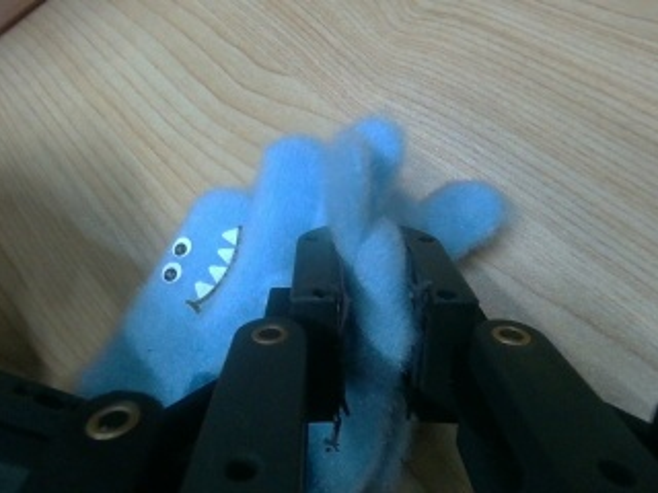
### which is nearer, the surface at (611, 118) or the surface at (198, 101)
Answer in a sentence.
Between the surface at (611, 118) and the surface at (198, 101), the one that comes first in depth is the surface at (611, 118).

### Could you check which is nearer to the camera, the surface at (70, 132) or the surface at (414, 249)? Answer in a sentence.
The surface at (70, 132) and the surface at (414, 249) differ in depth, and the closer of them is the surface at (414, 249).

### What's farther from the viewpoint: the surface at (434, 214) or the surface at (237, 66)? Answer in a sentence.
Comparing the surface at (237, 66) and the surface at (434, 214), the more distant object is the surface at (237, 66).

### depth from camera for the surface at (408, 399)
Answer in a sentence.
The picture puts the surface at (408, 399) at a depth of 0.080m.

### Quick check: how far is the surface at (237, 66) from the surface at (434, 214)? Answer in a sentence.
Between the surface at (237, 66) and the surface at (434, 214), the distance is 0.102m.

### how far between the surface at (408, 399) and the surface at (70, 132)
Answer in a sentence.
The Euclidean distance from the surface at (408, 399) to the surface at (70, 132) measures 0.160m.

